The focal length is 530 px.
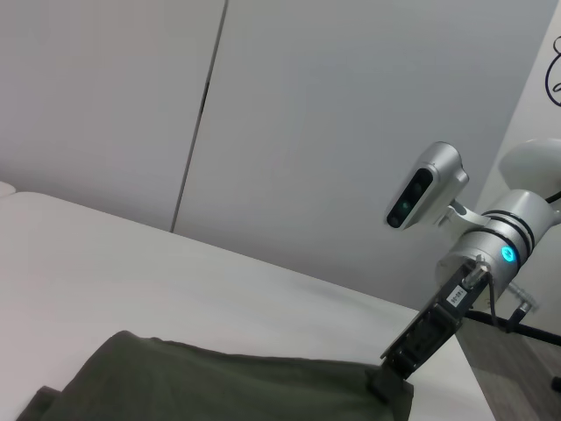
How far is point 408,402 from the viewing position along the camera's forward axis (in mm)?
463

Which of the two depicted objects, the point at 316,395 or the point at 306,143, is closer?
the point at 316,395

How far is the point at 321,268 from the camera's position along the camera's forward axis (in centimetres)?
76.6

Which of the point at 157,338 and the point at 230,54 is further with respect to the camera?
the point at 230,54

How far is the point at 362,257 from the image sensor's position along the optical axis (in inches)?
29.78

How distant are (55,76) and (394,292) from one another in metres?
0.552

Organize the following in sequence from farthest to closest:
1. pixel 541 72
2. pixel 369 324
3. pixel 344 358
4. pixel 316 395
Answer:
pixel 541 72
pixel 369 324
pixel 344 358
pixel 316 395

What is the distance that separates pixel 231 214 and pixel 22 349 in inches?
15.20

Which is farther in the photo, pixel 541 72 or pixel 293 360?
pixel 541 72

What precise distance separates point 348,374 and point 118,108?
0.471m

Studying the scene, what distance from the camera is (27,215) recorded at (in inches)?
25.25

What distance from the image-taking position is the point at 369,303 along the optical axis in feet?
2.217

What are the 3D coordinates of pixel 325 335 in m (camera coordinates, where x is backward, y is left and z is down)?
(-0.561, -0.053, 0.127)

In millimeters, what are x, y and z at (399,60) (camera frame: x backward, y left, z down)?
(-679, -157, -195)

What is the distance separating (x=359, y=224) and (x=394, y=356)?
30.1 centimetres

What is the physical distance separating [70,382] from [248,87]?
0.454 meters

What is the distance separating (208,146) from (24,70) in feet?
0.870

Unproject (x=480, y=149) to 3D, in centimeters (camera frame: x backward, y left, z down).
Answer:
(-70.0, -26.7, -8.4)

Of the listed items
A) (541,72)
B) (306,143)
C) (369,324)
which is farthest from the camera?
(541,72)

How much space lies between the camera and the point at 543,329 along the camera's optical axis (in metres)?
2.895

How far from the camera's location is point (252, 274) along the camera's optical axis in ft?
2.162

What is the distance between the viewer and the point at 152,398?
14.65 inches

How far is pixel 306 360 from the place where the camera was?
484 mm
